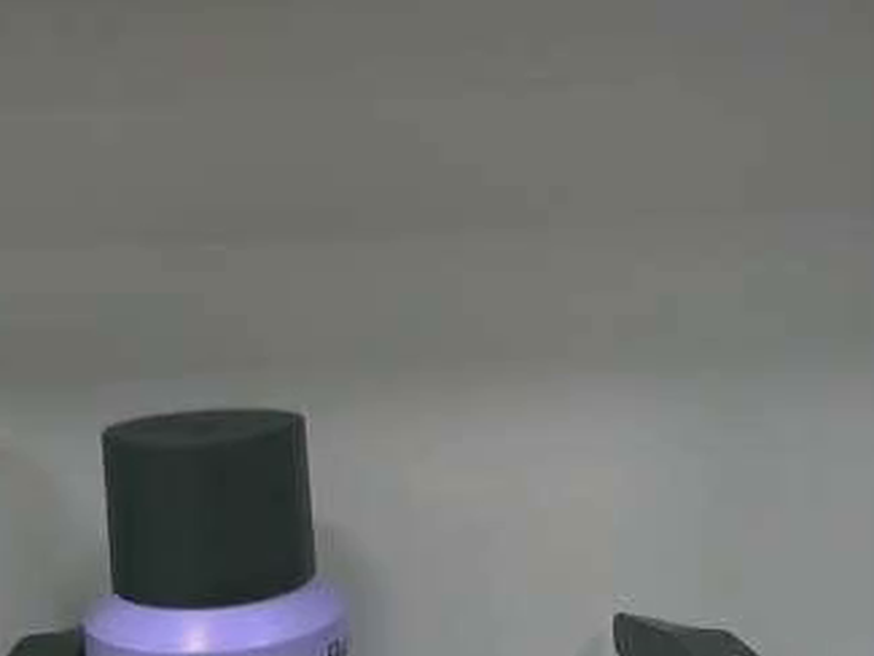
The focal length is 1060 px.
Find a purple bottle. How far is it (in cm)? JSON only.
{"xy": [219, 633], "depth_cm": 15.8}
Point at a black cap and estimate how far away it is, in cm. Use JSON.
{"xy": [208, 485], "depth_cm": 15.8}
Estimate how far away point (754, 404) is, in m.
0.21
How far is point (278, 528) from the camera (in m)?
0.16
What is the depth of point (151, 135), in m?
0.21
